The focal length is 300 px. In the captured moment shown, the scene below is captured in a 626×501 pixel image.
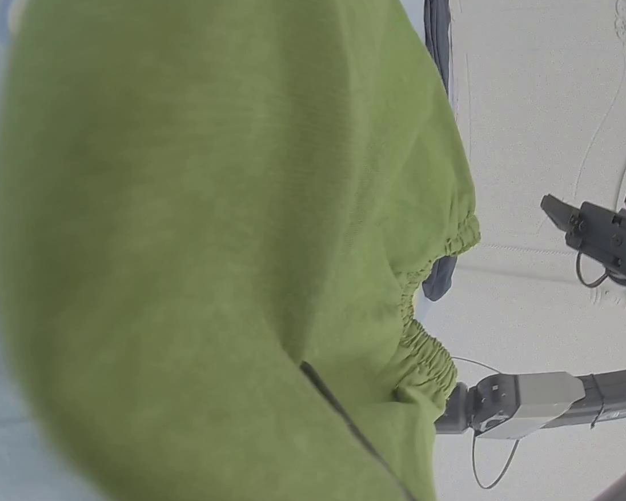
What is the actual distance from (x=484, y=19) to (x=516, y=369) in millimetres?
1007

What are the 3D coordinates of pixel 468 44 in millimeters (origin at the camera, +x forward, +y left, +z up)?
(686, -474, 571)

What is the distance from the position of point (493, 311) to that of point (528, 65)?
0.676 m

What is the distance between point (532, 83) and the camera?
626 mm

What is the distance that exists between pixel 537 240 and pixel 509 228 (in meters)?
0.083

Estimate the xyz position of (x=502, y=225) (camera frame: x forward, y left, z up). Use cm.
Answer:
(74.4, -51.6, 5.2)

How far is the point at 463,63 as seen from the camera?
0.707 m

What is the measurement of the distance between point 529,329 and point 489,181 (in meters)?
0.425

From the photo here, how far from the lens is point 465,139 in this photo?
2.461ft

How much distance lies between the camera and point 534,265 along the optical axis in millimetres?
713

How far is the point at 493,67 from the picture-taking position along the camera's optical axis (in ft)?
2.193

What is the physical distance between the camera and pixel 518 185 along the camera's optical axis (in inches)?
27.77

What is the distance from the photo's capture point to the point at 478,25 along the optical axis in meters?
0.657

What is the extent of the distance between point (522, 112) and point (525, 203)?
24.1 centimetres

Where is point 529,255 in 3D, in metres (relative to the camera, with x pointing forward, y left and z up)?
(0.717, -0.582, -0.029)

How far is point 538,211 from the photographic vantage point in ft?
2.267

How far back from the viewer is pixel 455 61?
0.714m

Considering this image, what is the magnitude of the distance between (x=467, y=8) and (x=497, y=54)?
7.00 inches
